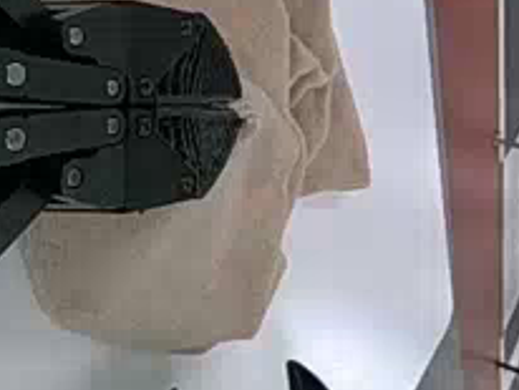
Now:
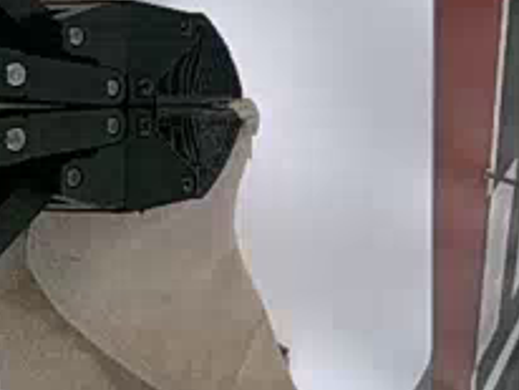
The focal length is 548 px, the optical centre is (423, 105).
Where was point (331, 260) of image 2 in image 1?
[339, 210]
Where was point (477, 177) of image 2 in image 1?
[487, 146]
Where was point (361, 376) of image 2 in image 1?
[383, 329]
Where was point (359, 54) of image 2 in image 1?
out of view
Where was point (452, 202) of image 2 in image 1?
[464, 171]
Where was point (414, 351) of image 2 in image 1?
[435, 305]
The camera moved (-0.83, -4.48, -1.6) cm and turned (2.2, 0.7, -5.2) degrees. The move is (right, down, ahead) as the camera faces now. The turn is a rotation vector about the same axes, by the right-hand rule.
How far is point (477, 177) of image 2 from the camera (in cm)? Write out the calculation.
In image 1: (487, 146)
Lens distortion: small
Corrected for the turn = (487, 146) rotated by (-2.2, -0.7, 5.2) degrees = (476, 172)
Shift in y = 172 - 177 = -5 px, too small to triangulate
Depth ≈ 375.0 cm
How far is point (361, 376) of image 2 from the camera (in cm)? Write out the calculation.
In image 1: (383, 329)
Lens distortion: small
Corrected for the turn = (383, 329) rotated by (-2.2, -0.7, 5.2) degrees = (354, 349)
Shift in y = 349 - 376 = -27 px
Pixels from centre = 349 - 105 = 244 px
Depth = (focal length * move down - pixels from centre * move ahead) / shift = (548 * (-4.48) - 244 * (-1.6)) / (-27) = (-2455.04 - (-390.4)) / (-27) = -2064.64 / (-27) = 76.5 cm
